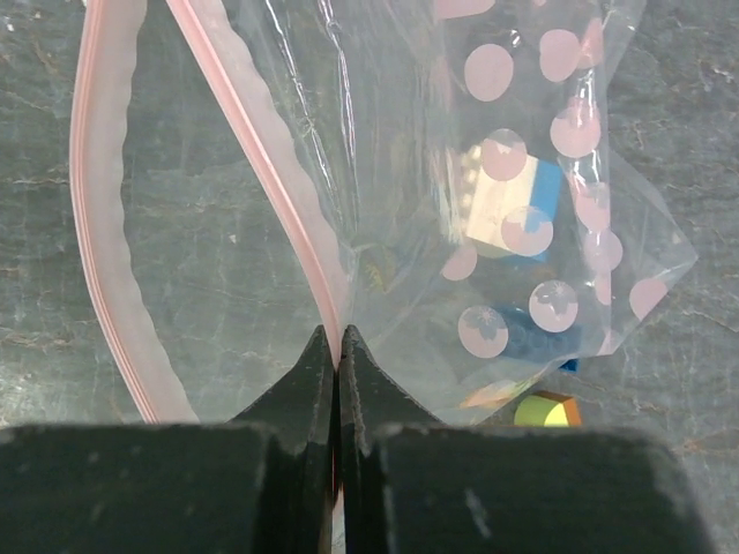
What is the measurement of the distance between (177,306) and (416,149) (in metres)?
0.176

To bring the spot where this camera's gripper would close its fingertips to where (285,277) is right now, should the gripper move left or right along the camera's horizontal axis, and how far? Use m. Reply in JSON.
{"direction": "left", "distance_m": 0.041}

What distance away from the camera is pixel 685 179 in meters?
0.400

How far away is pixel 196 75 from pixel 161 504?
306 mm

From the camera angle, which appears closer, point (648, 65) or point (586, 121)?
point (586, 121)

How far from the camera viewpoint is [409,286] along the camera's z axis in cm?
31.2

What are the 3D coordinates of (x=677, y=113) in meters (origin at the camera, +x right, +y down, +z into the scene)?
(0.241, -0.128, 0.402)

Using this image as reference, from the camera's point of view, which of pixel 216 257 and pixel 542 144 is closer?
pixel 216 257

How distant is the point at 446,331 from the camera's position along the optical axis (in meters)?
0.313

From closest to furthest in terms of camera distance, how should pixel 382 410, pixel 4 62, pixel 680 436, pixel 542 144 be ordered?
pixel 382 410, pixel 4 62, pixel 542 144, pixel 680 436

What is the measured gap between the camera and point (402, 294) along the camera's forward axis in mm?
310

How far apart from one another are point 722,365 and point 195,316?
15.48 inches

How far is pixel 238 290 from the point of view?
0.289 meters

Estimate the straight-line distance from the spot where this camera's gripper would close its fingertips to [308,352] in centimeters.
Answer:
3.2

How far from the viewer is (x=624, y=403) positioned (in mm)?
367

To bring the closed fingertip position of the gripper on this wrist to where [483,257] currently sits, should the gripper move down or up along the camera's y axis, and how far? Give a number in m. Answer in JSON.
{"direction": "up", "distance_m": 0.030}

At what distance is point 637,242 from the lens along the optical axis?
377mm

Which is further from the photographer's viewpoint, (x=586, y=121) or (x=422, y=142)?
(x=586, y=121)

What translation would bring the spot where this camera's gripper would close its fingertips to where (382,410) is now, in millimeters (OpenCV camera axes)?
(12, 5, -65)

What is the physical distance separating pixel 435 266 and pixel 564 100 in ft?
0.504

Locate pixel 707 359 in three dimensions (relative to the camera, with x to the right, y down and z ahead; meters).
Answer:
(0.259, 0.064, 0.394)

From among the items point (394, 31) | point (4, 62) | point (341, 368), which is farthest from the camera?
point (394, 31)

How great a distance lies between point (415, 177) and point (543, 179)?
0.090 metres

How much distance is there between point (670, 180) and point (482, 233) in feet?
0.584

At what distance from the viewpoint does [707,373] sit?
39.3 cm

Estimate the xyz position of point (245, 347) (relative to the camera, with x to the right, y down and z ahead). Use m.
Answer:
(-0.073, 0.041, 0.287)

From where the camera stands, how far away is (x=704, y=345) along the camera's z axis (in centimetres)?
39.4
